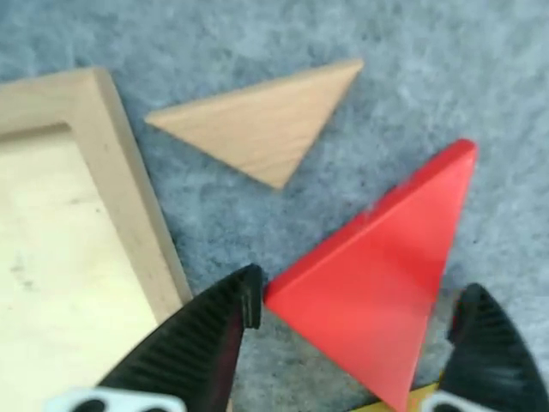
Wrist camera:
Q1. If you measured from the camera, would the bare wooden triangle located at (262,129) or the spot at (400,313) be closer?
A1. The bare wooden triangle located at (262,129).

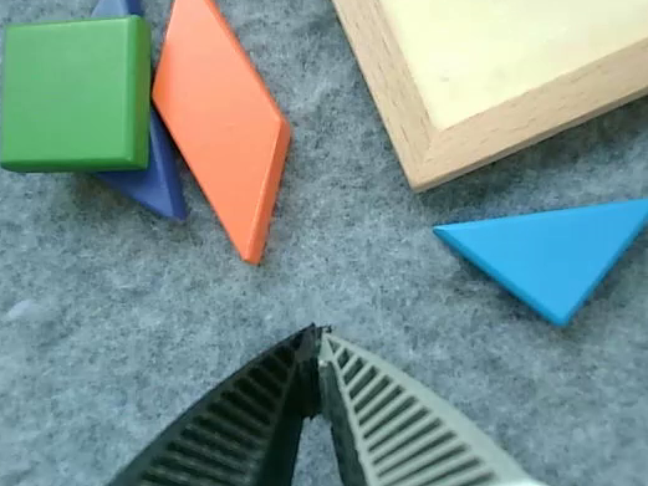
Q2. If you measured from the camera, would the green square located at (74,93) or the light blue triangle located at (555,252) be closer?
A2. The light blue triangle.

